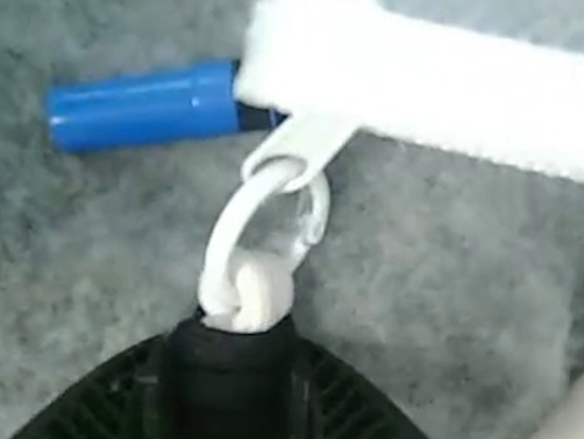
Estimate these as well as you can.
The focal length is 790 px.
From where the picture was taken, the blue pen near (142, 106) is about 4.1 in away.
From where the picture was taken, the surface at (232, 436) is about 4.4 in away.
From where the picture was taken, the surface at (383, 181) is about 4.6 in away.
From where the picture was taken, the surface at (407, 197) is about 4.6 in away.
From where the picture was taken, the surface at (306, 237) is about 4.7 in away.
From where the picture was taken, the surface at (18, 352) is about 4.7 in away.
